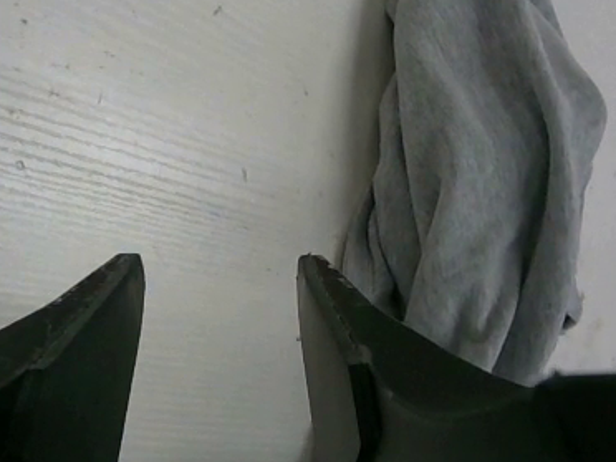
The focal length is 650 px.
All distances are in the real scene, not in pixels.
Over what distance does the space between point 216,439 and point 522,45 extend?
0.21 metres

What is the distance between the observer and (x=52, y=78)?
19.8cm

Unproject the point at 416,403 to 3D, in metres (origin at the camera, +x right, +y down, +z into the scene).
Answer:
(0.010, 0.017, 0.065)

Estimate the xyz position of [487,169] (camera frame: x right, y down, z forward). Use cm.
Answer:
(7.3, -2.6, 27.4)

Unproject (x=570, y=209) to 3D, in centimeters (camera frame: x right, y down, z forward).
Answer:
(10.6, -0.9, 27.3)

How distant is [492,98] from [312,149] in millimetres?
80

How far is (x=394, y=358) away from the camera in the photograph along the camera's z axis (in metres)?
0.09

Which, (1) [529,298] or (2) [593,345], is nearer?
(1) [529,298]

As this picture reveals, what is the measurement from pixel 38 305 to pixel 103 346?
92 mm

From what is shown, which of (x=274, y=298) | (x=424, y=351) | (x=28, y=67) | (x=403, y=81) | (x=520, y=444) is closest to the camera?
(x=520, y=444)

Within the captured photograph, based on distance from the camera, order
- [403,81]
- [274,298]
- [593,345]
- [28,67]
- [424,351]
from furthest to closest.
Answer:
1. [593,345]
2. [403,81]
3. [274,298]
4. [28,67]
5. [424,351]

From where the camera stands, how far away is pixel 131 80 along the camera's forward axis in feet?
0.72

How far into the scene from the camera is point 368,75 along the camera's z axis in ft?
1.00

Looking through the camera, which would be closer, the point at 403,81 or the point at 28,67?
the point at 28,67

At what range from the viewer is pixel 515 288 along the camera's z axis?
28.2 centimetres

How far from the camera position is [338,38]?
0.29 meters

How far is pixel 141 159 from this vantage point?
22.1cm

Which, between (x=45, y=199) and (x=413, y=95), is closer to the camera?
(x=45, y=199)

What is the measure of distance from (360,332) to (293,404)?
184mm

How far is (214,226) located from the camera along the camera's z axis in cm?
24.4

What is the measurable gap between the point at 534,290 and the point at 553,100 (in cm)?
7.9

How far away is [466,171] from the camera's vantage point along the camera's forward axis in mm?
270

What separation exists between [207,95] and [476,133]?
0.11 metres
